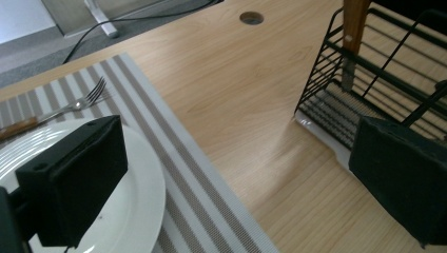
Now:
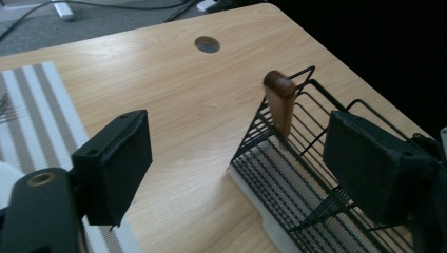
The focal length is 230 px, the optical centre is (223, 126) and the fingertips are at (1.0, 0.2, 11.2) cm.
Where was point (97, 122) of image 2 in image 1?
[171, 93]
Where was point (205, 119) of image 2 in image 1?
[263, 79]
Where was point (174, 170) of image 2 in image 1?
[244, 123]
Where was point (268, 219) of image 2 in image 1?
[342, 154]
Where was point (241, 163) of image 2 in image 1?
[307, 108]
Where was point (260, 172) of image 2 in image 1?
[328, 112]
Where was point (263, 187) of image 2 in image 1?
[333, 125]
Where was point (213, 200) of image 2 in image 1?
[285, 144]
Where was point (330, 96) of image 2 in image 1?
[396, 21]
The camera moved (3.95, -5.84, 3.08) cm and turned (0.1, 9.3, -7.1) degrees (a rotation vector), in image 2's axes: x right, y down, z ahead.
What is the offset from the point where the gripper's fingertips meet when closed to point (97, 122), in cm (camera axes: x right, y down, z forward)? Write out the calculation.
Match in image 1: (171, 93)
Lens distortion: small
Without the rotation = (171, 93) rotated by (-0.1, -9.3, 7.1) degrees = (135, 83)
Parallax in y = 83 - 122 = -39 px
Pixels from centre = 83 - 126 = -43 px
Depth = (focal length × move down - pixels from centre × move ahead) / parallax = (230 × (-5.84) - (-43) × 3.08) / (-39) = (-1343.2 - (-132.44)) / (-39) = -1210.76 / (-39) = 31.0 cm
Right of the camera ≈ -17.2 cm
Down from the camera ≈ -0.5 cm
Offset = (right, down, depth) - fingertips = (-17.2, -0.5, 31.0) - (1.0, 0.2, 11.2) = (-18.2, -0.7, 19.8) cm
Between the fingers? no
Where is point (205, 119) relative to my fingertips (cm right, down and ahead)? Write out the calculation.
Match in image 1: (263, 79)
Lens distortion: small
Without the rotation = (263, 79) rotated by (-0.1, -9.3, 7.1) degrees = (231, 83)
Parallax in y = 83 - 119 = -36 px
Pixels from centre = 83 - 126 = -43 px
Depth = (focal length × move down - pixels from centre × move ahead) / parallax = (230 × (-5.84) - (-43) × 3.08) / (-36) = (-1343.2 - (-132.44)) / (-36) = -1210.76 / (-36) = 33.6 cm
Right of the camera = (x - centre x) × depth / focal length = (205 - 223) × 33.6 / 230 = -2.6 cm
Down from the camera = (y - centre y) × depth / focal length = (119 - 126) × 33.6 / 230 = -1.0 cm
Offset = (right, down, depth) - fingertips = (-2.6, -1.0, 33.6) - (1.0, 0.2, 11.2) = (-3.6, -1.2, 22.4) cm
Between the fingers? no
